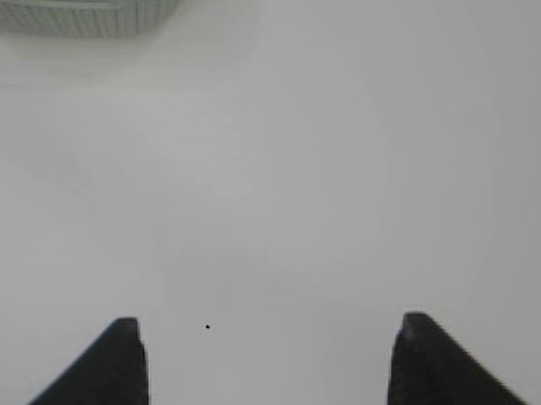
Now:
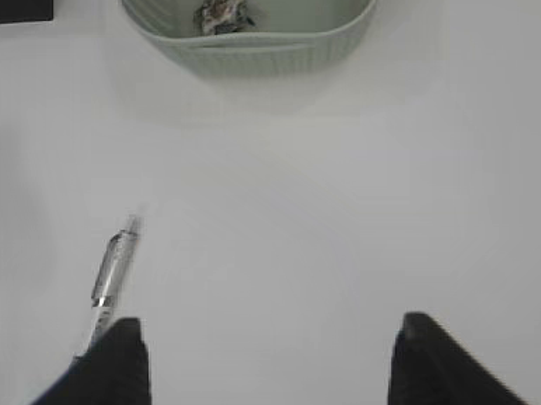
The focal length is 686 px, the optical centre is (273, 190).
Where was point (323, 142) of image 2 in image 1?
[130, 113]
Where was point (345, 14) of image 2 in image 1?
out of view
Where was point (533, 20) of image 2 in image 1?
[345, 9]
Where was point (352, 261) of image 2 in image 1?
[155, 240]
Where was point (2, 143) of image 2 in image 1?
out of view
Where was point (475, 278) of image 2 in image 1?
[277, 260]
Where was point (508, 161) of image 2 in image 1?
[314, 146]
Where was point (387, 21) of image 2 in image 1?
out of view
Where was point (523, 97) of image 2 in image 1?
[332, 84]
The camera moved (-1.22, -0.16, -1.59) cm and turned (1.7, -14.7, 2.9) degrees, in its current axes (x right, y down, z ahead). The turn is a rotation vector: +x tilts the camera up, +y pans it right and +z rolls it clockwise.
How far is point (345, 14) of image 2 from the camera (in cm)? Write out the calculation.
Same point in image 1: out of view, so can't triangulate
Estimated depth ~ 46.6 cm
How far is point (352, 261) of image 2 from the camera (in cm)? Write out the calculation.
Same point in image 1: (155, 240)
Lens distortion: small
Corrected for the turn = (155, 240) rotated by (-1.7, 14.7, -2.9) degrees = (335, 261)
Disparity in x = 335 - 352 = -17 px
Pixels from centre = 335 - 273 = 62 px
Depth = (focal length * move right - pixels from centre * move ahead) / disparity = (686 * (-1.22) - 62 * (-1.59)) / (-17) = (-836.92 - (-98.58)) / (-17) = -738.34 / (-17) = 43.4 cm
